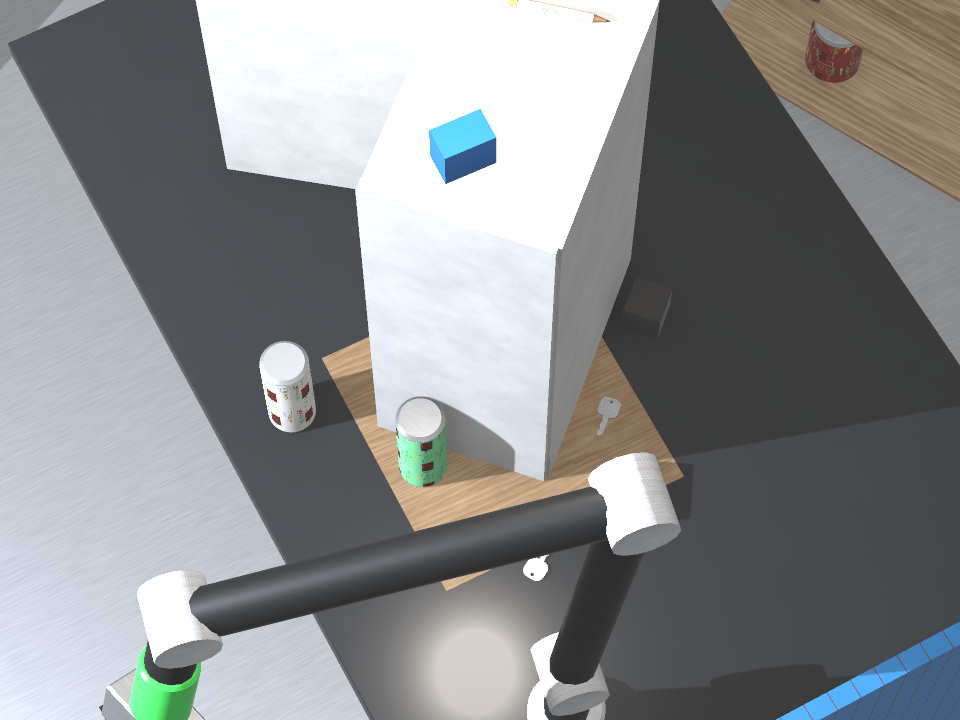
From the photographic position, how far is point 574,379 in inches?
109.32

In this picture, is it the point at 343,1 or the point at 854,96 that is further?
the point at 854,96

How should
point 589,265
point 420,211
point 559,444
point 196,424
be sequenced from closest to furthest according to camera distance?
point 420,211, point 589,265, point 559,444, point 196,424

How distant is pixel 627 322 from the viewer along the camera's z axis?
9.498ft

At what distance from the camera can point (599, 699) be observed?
2.574 meters

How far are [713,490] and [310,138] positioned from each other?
1.970 ft

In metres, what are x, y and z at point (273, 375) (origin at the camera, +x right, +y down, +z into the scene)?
(-0.220, 0.017, 2.740)

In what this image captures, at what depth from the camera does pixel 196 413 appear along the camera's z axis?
386.5cm

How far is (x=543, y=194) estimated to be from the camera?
236.6cm

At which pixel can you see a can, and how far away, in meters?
[421, 441], 2.711 meters

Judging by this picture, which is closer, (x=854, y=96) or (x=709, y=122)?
(x=709, y=122)

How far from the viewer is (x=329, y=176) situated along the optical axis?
116.85 inches

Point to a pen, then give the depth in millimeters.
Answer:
[557,10], 2440 millimeters

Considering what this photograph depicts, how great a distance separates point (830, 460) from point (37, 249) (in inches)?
62.70

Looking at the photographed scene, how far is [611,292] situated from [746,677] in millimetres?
453

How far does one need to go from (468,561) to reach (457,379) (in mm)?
481

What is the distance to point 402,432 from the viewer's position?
8.903ft

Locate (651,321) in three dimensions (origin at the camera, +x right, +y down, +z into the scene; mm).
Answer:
(192, -43, 2872)

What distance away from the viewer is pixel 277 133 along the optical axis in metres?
2.898
